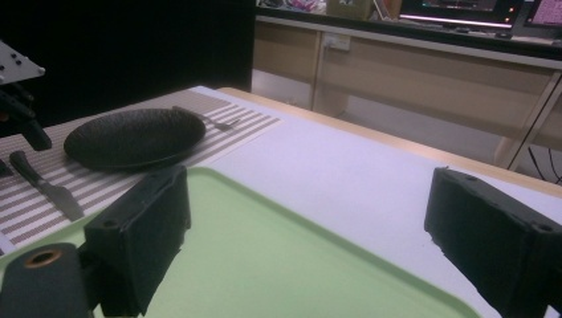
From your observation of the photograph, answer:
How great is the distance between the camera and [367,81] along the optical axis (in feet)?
5.59

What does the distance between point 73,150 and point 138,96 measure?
0.34 m

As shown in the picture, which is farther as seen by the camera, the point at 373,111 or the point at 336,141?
the point at 373,111

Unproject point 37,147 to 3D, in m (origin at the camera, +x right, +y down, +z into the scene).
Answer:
(-0.316, -0.016, 0.372)

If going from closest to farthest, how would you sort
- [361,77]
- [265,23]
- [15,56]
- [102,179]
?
[15,56], [102,179], [361,77], [265,23]

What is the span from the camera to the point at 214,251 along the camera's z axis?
0.975 feet

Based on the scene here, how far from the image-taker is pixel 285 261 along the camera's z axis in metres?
0.29

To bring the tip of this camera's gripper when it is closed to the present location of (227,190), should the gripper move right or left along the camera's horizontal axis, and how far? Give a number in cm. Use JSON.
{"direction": "left", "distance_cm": 7.9}

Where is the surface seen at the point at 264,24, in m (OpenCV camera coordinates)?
(-0.101, -0.889, 1.883)

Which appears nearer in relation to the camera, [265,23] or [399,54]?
[399,54]

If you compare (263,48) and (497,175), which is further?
(263,48)

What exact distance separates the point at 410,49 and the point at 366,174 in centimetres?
135.9

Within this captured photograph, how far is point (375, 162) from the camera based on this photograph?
48.4 cm

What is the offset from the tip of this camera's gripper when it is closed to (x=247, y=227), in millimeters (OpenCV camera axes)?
(-46, 69, 217)

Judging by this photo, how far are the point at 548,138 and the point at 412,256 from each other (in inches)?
64.24

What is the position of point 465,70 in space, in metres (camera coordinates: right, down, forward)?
(0.944, -0.451, 1.448)

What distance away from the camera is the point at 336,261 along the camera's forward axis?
0.30m

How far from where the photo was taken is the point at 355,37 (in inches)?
64.19

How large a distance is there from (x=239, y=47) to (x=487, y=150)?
1923 millimetres

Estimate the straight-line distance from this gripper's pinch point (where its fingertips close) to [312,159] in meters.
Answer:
0.37

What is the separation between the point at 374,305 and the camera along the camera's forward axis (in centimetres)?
25.8

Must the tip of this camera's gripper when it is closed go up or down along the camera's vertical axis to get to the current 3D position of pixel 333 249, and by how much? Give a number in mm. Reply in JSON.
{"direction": "down", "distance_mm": 89}

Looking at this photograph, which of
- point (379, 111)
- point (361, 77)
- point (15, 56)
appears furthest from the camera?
point (379, 111)

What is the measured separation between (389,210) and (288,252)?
15.9cm

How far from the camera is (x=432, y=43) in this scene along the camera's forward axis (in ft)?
4.74

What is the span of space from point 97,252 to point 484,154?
2.46m

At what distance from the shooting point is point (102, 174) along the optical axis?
0.40 metres
